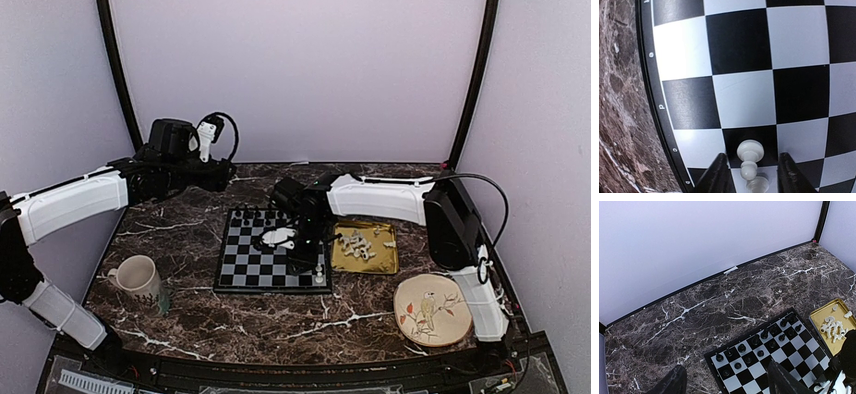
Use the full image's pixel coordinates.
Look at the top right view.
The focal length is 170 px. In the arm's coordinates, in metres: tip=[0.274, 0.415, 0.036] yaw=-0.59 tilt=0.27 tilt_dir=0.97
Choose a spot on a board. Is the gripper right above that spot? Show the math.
Board: at (797, 44)
Spot straight below the gripper: (753, 160)
Offset right in the image ≈ 0.023 m
Offset up in the image ≈ 0.067 m
Image right, in the arm's axes = (cos(yaw), sin(yaw)) = (cos(-0.59), sin(-0.59)) = (0.831, -0.556)
Image up, in the arm's axes = (-sin(yaw), cos(yaw)) = (0.556, 0.831)
Move = offset right × image right + offset up × image up = 0.023 × (0.831, -0.556) + 0.067 × (0.556, 0.831) = (0.056, 0.043) m
Goal = tip + move = (0.274, 0.415) + (0.056, 0.043) = (0.330, 0.458) m
Length of the move = √(0.056² + 0.043²) = 0.071 m
Lined up (within 0.02 m)? 0.071 ≥ 0.02, so no
